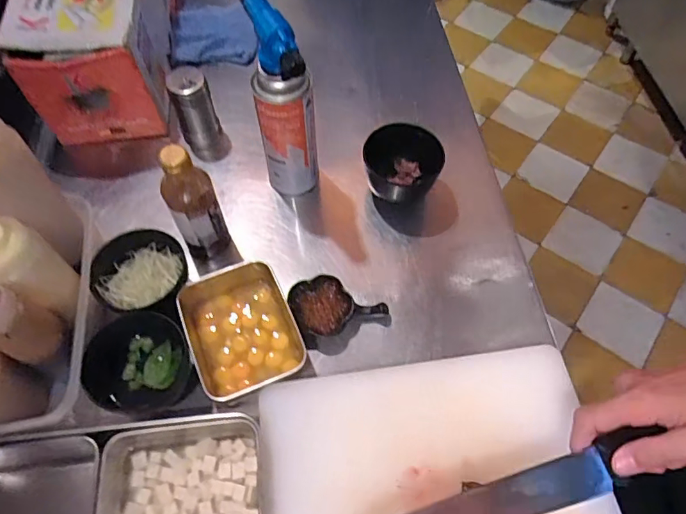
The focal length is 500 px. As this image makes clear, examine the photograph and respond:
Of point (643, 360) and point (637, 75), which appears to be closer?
point (643, 360)

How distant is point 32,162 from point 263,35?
247 mm

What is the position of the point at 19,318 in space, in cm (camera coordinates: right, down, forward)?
(-28.0, 5.3, 43.3)

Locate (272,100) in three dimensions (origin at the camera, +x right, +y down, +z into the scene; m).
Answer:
(-0.074, -0.164, 0.523)

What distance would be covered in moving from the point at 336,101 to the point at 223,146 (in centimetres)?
39.3

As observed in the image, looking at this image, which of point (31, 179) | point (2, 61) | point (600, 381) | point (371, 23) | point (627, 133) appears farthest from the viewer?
point (627, 133)

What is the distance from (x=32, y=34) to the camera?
57.3cm

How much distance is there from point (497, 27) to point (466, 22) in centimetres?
28.2

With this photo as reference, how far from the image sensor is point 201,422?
45.3 cm

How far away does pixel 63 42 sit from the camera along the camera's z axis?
574mm

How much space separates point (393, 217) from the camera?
63.9 centimetres

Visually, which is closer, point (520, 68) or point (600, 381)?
point (600, 381)

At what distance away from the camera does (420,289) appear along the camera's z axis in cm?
58.1

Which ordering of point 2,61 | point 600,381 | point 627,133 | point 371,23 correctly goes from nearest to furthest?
point 2,61 → point 371,23 → point 600,381 → point 627,133

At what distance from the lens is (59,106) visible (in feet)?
2.068

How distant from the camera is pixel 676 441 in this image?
36.4cm

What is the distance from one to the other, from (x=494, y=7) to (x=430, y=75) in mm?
1591

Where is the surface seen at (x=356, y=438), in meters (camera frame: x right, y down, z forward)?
(0.012, 0.166, 0.457)

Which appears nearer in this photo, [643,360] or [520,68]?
[643,360]

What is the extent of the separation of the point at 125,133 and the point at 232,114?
14.9 centimetres

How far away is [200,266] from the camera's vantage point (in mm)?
605

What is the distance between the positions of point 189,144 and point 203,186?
195 millimetres

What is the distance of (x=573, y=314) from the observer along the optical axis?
4.978 feet
